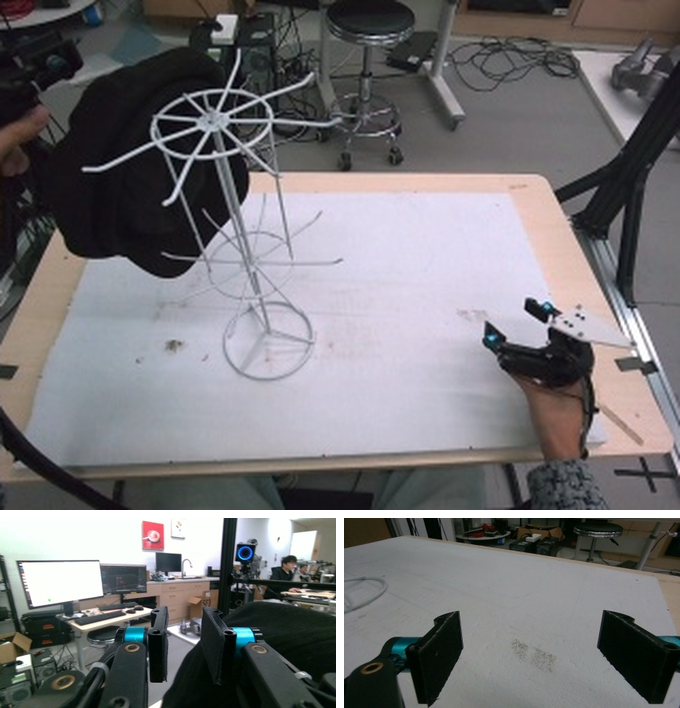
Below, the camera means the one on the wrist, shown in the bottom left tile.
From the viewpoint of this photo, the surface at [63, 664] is 1.91 metres away.
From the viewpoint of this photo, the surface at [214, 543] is 4.39 metres away.
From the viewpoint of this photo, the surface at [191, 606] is 3.31 metres away.
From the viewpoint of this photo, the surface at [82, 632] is 1.32 metres away.
